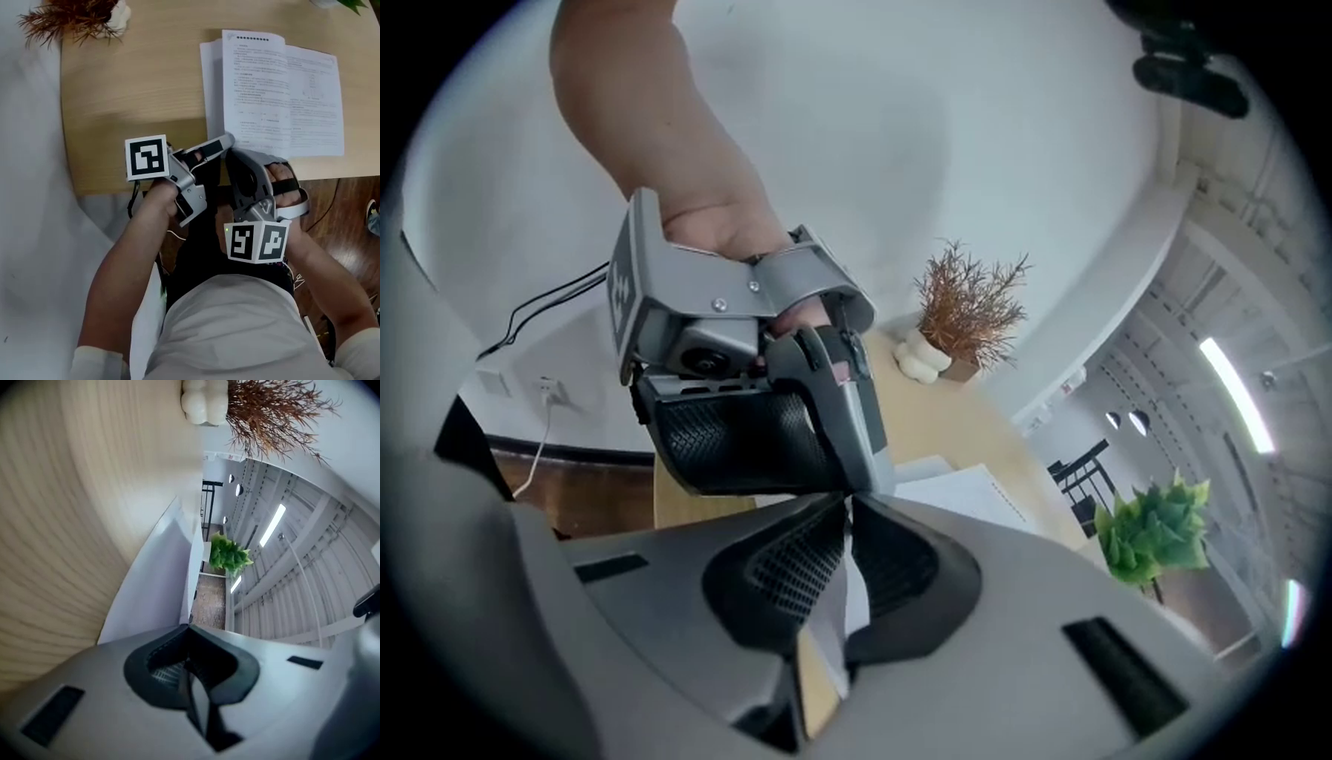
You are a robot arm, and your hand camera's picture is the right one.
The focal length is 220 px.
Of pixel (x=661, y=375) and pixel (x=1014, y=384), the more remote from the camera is pixel (x=1014, y=384).
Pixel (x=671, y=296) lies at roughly 7 cm from the camera.
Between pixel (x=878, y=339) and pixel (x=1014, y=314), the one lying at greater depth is pixel (x=878, y=339).
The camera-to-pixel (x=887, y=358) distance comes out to 45 cm.
